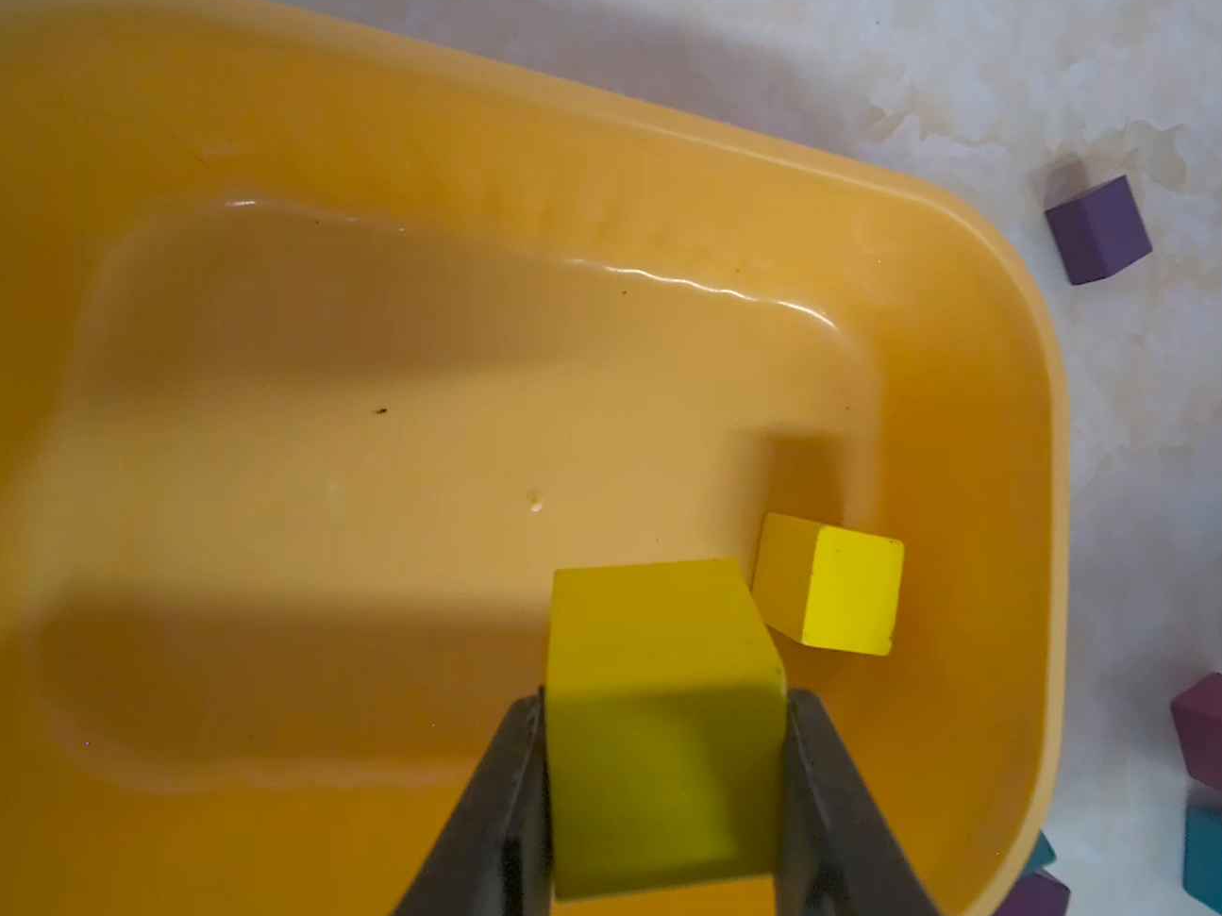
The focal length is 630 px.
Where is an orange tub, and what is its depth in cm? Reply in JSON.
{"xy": [350, 72], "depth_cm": 11.7}
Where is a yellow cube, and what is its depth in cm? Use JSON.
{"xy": [657, 641], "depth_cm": 8.7}
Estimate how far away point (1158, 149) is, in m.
0.28
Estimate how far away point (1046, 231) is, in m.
0.25
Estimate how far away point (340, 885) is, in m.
0.13
